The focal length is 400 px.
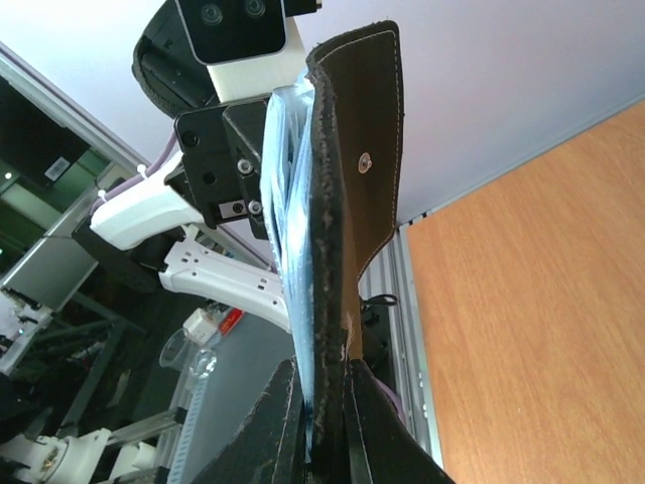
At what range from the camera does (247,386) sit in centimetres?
74.2

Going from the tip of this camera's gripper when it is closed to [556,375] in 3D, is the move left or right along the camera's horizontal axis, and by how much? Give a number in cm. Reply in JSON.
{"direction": "right", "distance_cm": 24.7}

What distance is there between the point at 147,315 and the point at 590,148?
404.1cm

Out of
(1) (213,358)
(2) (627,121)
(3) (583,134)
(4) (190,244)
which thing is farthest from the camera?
(1) (213,358)

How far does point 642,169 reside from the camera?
48.7 cm

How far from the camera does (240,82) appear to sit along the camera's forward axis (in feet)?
0.63

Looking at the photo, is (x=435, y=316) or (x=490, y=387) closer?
(x=490, y=387)

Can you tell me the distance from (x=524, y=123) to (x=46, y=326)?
3.55 m

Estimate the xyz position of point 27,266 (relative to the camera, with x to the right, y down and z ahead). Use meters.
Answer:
(-0.606, 0.057, 0.814)

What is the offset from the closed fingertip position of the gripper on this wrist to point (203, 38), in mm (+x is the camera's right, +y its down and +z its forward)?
(-52, -121, 77)

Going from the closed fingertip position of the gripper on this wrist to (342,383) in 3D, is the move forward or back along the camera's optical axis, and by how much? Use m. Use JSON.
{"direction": "back", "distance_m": 0.021}

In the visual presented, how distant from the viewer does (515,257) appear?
0.53m

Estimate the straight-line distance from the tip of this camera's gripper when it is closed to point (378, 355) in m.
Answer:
0.49

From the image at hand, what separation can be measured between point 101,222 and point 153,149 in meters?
0.34

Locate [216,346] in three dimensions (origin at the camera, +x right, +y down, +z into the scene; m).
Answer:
(-0.240, 0.248, 0.916)

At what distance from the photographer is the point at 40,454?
2.863ft

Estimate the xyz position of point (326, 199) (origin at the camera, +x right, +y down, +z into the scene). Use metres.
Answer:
(0.001, -0.007, 0.069)

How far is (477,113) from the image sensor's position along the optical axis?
651 mm

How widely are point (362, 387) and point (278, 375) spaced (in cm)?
1.8

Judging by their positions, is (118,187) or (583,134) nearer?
(118,187)

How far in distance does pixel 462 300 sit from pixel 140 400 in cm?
303.8

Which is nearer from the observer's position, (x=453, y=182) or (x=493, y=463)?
(x=493, y=463)

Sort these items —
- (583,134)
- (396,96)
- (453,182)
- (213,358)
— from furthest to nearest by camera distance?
(213,358)
(453,182)
(583,134)
(396,96)

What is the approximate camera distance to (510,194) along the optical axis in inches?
23.97

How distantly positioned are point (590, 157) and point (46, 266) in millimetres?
1027

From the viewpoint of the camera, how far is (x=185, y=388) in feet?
2.90

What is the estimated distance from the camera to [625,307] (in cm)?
40.7
